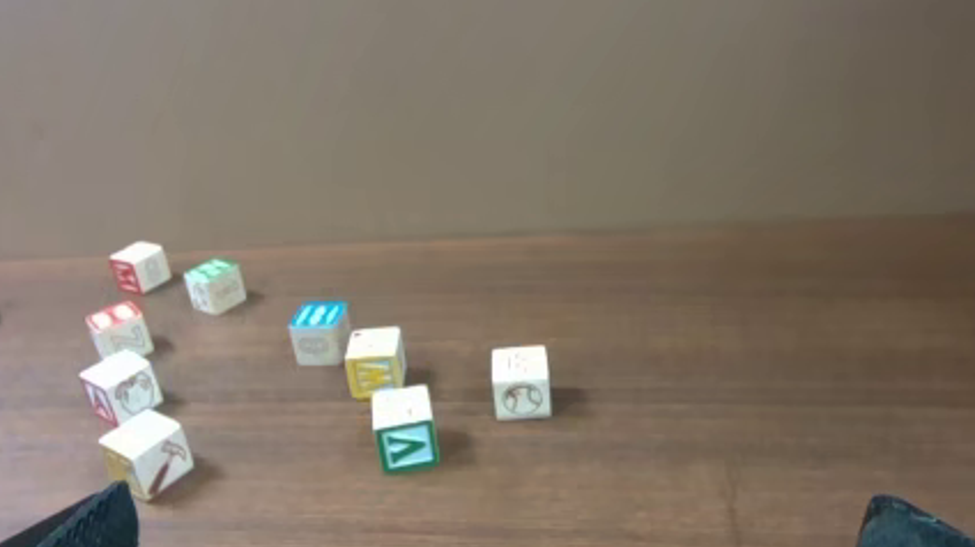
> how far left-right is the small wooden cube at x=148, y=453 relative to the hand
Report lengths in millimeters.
Left 174 millimeters
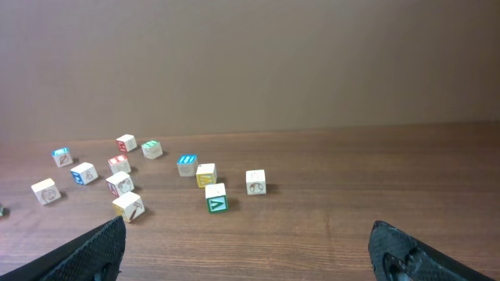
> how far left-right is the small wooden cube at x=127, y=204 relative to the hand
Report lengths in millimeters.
Left 177 millimeters
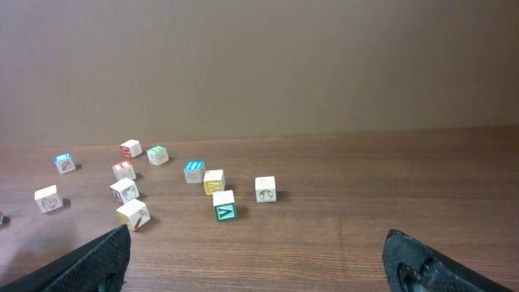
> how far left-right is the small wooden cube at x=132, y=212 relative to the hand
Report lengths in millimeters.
Left 177 millimeters
